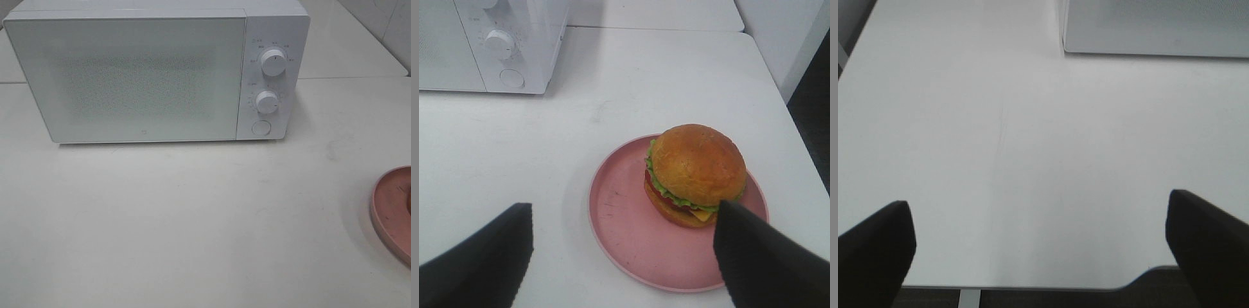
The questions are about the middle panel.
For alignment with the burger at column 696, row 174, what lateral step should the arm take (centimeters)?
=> 7.5 right
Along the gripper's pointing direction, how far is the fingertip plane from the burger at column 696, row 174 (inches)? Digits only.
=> 7.2
